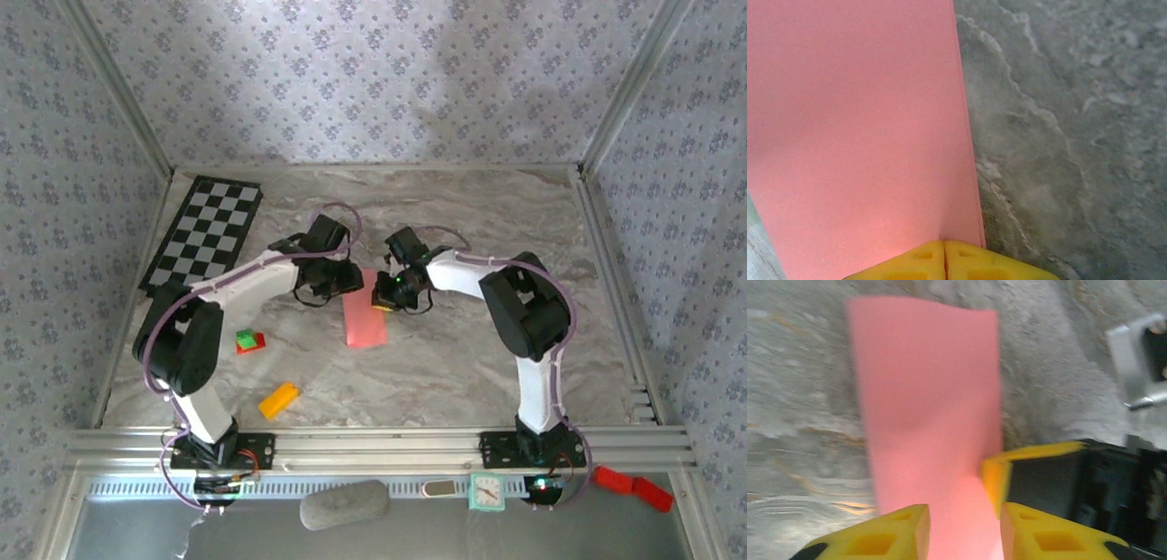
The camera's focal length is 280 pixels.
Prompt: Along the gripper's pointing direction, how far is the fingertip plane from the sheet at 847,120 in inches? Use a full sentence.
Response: Projected onto the approach axis, the distance from the fingertips to the sheet at 847,120 comes to 0.7 in.

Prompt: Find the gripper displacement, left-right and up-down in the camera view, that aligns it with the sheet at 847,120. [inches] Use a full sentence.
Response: In the plane perpendicular to the gripper's axis, the tool must move to align with the sheet at 847,120 by 1.3 in left and 1.6 in up.

